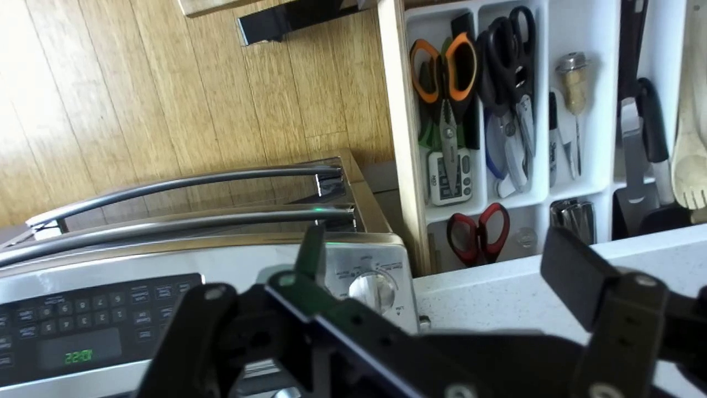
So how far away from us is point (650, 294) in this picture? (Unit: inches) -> 4.3 in
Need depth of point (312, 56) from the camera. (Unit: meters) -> 1.232 m
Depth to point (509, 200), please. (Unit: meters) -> 0.595 m
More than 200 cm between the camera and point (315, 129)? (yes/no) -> No
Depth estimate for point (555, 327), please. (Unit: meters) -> 0.512 m
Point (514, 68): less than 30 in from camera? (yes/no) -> Yes
